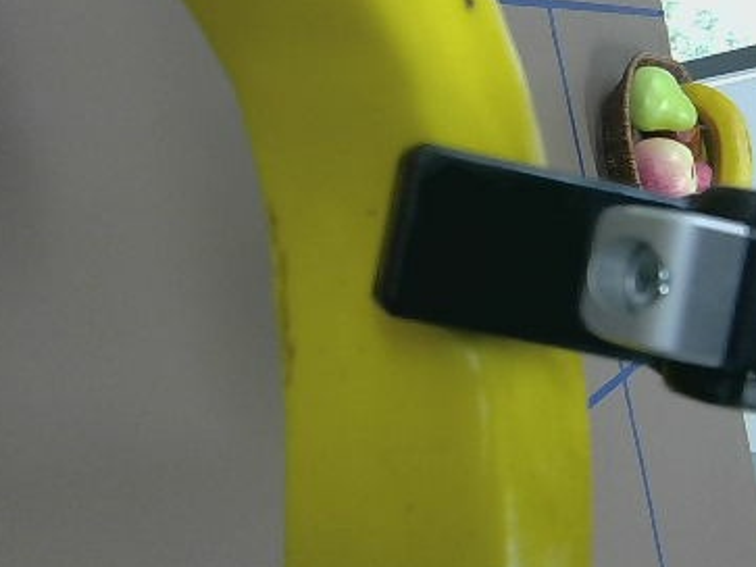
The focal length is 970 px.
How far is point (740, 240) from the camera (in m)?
0.110
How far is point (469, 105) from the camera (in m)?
0.131
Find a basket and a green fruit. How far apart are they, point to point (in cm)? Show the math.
Basket: pixel (617, 134), depth ≈ 105.7 cm
Green fruit: pixel (659, 107), depth ≈ 105.8 cm
Offset across the image ≈ 5.5 cm
Depth offset = 105.8 − 105.7 = 0.1 cm
Distance = √(offset across the image² + depth offset²) = √(5.5² + 0.1²) = 5.5 cm
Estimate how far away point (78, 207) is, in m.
0.479
